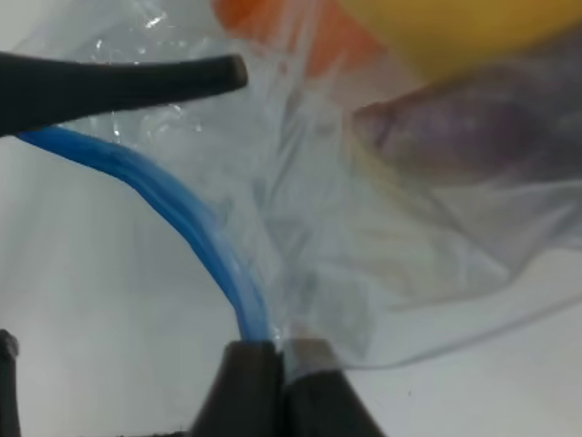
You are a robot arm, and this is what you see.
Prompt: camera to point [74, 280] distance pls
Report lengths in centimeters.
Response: roughly 39.5 cm

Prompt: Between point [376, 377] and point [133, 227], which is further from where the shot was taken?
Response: point [133, 227]

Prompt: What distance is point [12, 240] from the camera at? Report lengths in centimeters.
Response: roughly 44.8 cm

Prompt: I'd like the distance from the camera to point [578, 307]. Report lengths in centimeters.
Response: roughly 21.9 cm

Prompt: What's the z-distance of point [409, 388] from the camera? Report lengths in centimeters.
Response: roughly 25.1 cm

